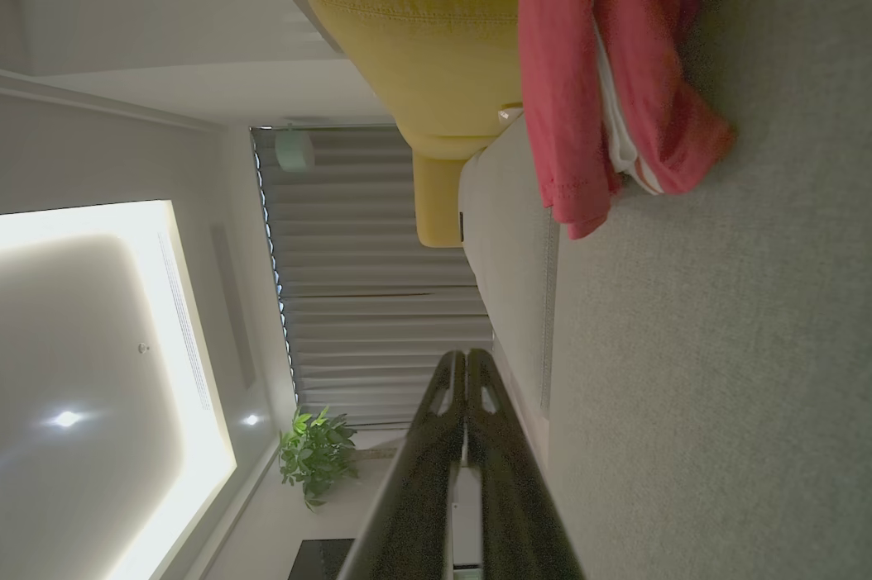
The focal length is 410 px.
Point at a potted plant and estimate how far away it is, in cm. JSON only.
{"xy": [317, 454], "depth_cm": 342.0}
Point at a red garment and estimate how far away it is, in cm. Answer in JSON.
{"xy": [593, 100], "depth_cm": 16.8}
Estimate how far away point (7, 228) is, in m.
1.802
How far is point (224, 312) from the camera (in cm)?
354.3
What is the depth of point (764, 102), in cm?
14.0
